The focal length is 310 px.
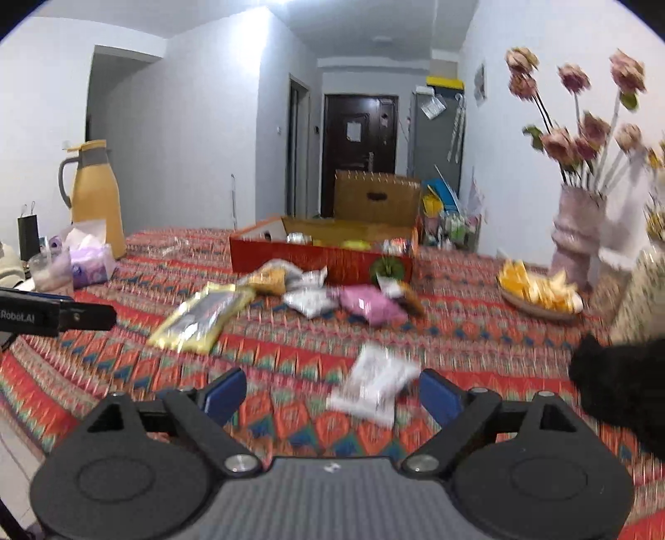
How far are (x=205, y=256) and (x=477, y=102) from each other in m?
2.38

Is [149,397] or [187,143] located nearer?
[149,397]

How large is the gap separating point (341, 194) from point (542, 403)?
4.380 feet

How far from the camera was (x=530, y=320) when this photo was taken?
0.41 m

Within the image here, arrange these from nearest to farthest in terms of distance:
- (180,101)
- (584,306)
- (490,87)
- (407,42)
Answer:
(584,306) → (490,87) → (180,101) → (407,42)

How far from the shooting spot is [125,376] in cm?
26.6

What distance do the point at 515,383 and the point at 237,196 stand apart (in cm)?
300.4

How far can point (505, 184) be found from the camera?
4.536 ft

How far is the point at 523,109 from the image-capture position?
1033mm

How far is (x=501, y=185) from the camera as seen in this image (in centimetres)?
145.4

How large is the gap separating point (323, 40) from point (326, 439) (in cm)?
440.6

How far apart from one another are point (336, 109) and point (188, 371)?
488.4 cm

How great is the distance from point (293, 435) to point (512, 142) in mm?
1651

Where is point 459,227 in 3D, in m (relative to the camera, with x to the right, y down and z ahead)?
(0.827, -0.474, 1.881)

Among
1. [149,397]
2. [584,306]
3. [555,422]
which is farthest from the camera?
[584,306]

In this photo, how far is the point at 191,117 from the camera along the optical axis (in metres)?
2.55

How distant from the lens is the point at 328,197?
474.6cm

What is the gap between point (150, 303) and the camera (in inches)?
16.49

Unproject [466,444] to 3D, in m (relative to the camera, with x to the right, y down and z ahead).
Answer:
(0.031, 0.034, 0.063)

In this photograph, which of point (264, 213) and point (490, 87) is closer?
point (490, 87)

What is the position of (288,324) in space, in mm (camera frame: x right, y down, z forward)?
(-58, 31, 388)

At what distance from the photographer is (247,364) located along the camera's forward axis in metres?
0.31

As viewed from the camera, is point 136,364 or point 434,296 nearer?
point 136,364
